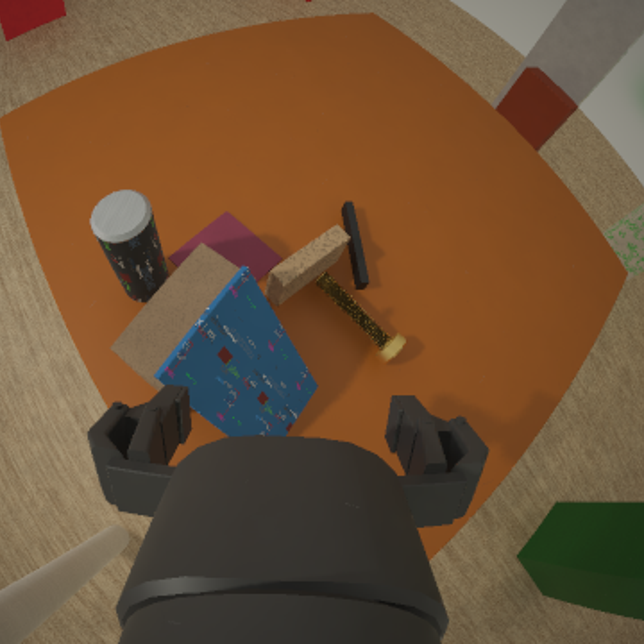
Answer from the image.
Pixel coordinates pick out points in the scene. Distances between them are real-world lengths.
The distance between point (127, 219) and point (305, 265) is 7.0 in.
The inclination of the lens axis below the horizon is 66 deg.
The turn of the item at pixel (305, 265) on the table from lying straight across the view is 44 deg.
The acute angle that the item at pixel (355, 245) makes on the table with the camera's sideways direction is 83 deg.
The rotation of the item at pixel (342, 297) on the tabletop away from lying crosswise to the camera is 44 deg.
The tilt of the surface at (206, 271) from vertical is 90 deg.
